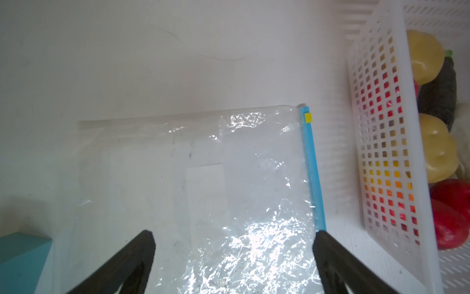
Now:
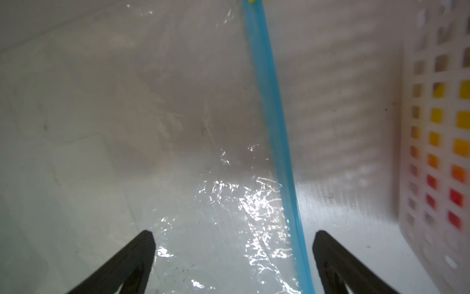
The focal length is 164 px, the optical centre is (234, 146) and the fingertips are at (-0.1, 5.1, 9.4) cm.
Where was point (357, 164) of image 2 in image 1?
[344, 195]
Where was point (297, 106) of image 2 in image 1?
[320, 164]
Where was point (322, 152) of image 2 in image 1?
[330, 187]
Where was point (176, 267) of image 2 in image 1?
[249, 258]
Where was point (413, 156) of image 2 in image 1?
[366, 189]
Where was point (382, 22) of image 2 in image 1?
[348, 136]
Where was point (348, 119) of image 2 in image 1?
[339, 173]
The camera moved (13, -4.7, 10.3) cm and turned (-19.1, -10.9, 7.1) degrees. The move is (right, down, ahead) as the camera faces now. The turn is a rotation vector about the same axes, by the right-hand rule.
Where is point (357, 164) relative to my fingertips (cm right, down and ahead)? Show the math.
Same point in image 1: (344, 195)
Lens distortion: small, but non-square pixels can throw off triangulation
Depth by eye: about 12.2 cm
Right of the camera = (x - centre x) * depth / focal length = (357 - 234) * 12.2 / 164 = 9.1 cm
Down from the camera = (y - centre y) * depth / focal length = (164 - 146) * 12.2 / 164 = 1.3 cm
From the fingertips = (right, down, depth) - fingertips = (9.1, 1.3, 12.2) - (-0.1, 5.1, 9.4) = (9.2, -3.8, 2.8) cm
Between the fingers? no
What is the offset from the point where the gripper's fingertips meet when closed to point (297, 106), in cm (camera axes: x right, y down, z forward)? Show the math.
Same point in image 1: (320, 164)
Lens distortion: small
With the camera's turn undone = (320, 164) rotated by (19.1, 10.9, -7.1) degrees = (367, 92)
Shift in x = 367 - 297 = 70 px
Pixels from centre = 367 - 234 = 133 px
Depth = (focal length * move right - pixels from centre * move ahead) / shift = (164 * 13 - 133 * 10.3) / 70 = (2132 - 1369.9) / 70 = 762.1 / 70 = 10.9 cm
Right of the camera: about 4.2 cm
Down from the camera: about -2.5 cm
From the fingertips = (right, down, depth) - fingertips = (4.2, -2.5, 10.9) - (-0.1, 5.1, 9.4) = (4.3, -7.6, 1.5) cm
Between the fingers? no
